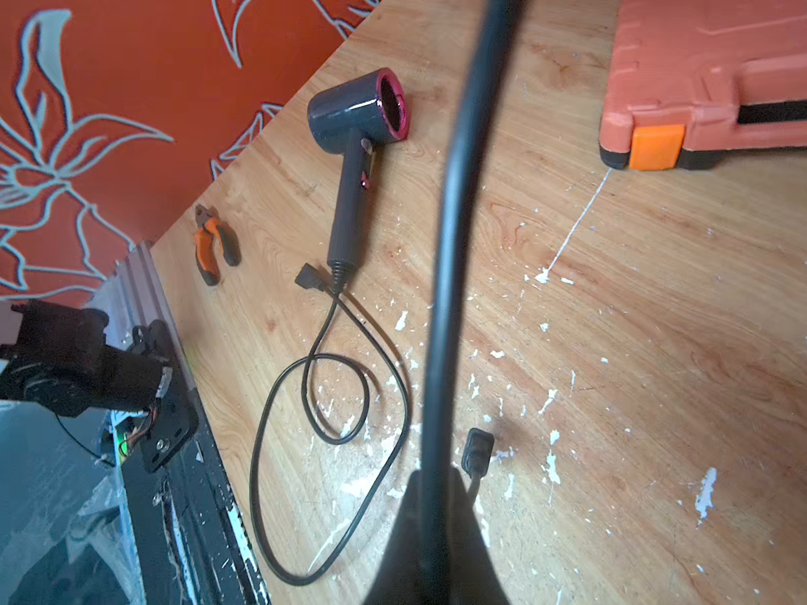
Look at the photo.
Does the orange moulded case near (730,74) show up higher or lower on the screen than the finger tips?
Higher.

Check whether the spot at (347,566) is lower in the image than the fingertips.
Yes.

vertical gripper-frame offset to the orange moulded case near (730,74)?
11.2 cm up.

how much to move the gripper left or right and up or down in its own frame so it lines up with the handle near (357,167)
9.6 cm to the left, 3.5 cm up.

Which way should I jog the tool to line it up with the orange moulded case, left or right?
Right.

